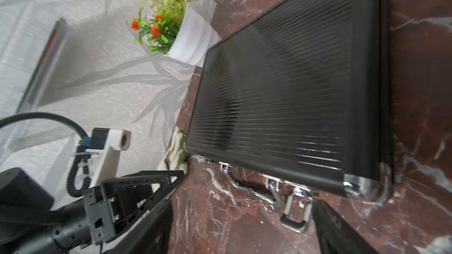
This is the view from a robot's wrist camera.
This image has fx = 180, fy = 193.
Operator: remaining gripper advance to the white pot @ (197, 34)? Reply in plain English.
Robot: Ignoring sideways offset, the white pot @ (197, 34) is ahead of the fingertips along the approach axis by 0.375 meters.
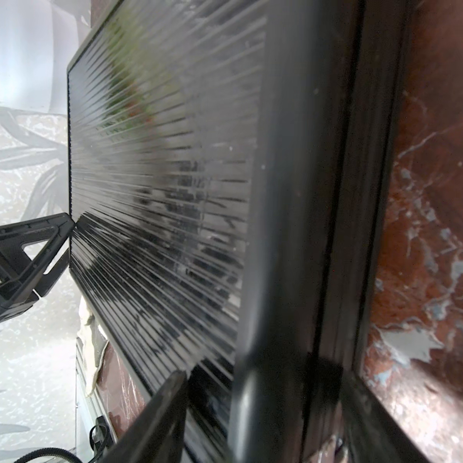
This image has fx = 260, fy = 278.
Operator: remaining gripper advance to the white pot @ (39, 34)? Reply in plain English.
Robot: Ignoring sideways offset, the white pot @ (39, 34) is ahead of the fingertips along the approach axis by 0.272 meters.
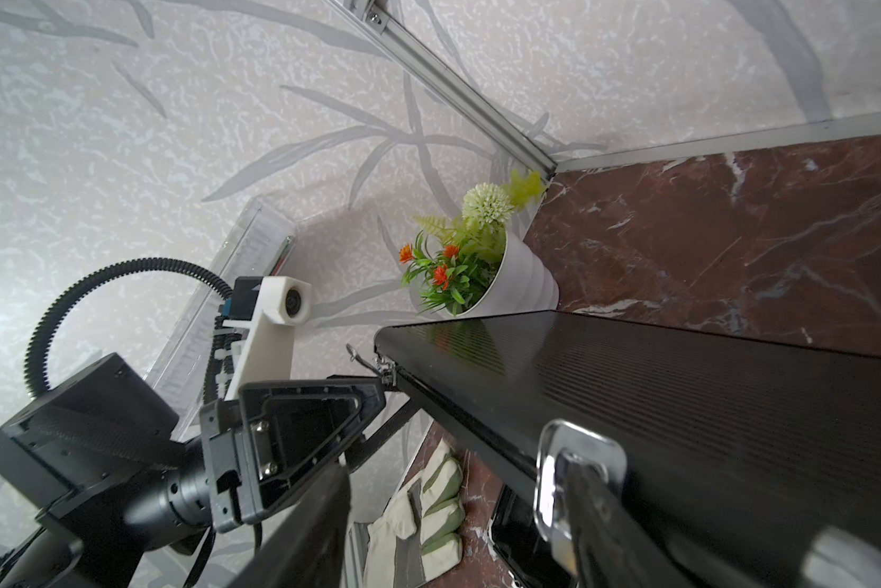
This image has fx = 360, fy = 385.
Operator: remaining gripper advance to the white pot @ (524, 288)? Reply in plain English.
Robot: Ignoring sideways offset, the white pot @ (524, 288) is ahead of the fingertips along the approach axis by 0.318 meters.
